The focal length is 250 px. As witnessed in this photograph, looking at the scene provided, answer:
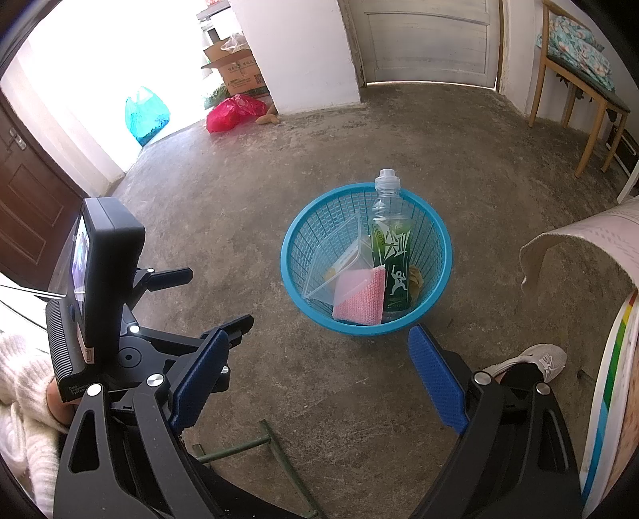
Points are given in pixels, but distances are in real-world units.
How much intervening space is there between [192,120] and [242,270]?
4.607ft

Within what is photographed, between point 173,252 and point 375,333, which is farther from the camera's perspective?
point 173,252

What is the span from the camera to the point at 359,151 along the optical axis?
30.40 inches

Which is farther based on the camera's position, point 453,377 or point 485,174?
point 485,174

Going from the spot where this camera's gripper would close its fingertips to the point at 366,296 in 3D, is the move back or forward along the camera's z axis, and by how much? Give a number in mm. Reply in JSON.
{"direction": "forward", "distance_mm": 198}

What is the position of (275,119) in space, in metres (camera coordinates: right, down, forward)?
(-0.187, -0.666, 0.990)

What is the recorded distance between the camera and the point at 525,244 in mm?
478

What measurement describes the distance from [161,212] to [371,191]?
0.93m

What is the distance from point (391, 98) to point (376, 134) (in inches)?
13.41

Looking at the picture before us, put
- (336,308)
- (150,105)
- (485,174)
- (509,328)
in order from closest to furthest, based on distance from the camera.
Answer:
(336,308) < (509,328) < (485,174) < (150,105)

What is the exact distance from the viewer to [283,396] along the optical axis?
0.47 metres

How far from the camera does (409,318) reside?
279 millimetres

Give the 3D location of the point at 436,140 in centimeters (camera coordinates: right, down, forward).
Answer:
(42.9, -43.8, 72.0)

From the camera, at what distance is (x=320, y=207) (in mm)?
410

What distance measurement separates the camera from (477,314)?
0.45 m

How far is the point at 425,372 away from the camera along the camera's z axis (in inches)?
4.02

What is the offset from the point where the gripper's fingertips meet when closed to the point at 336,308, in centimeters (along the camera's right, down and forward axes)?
(2.9, 2.7, 21.8)

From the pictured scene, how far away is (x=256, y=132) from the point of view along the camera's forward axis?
3.273 ft

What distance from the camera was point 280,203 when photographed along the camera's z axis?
0.73 meters

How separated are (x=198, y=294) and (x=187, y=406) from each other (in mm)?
647

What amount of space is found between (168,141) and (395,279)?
1729 mm

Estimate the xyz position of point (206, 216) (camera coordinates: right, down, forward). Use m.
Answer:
(-0.390, -0.169, 0.801)

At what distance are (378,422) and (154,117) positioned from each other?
235.3cm

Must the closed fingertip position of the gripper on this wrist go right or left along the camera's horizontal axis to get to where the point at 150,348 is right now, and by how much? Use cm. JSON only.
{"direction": "left", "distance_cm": 10.5}

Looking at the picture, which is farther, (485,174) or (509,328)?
(485,174)

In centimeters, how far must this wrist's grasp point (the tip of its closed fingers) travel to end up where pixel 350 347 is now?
39.1

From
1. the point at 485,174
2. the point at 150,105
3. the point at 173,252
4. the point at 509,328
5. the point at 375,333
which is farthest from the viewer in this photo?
the point at 150,105
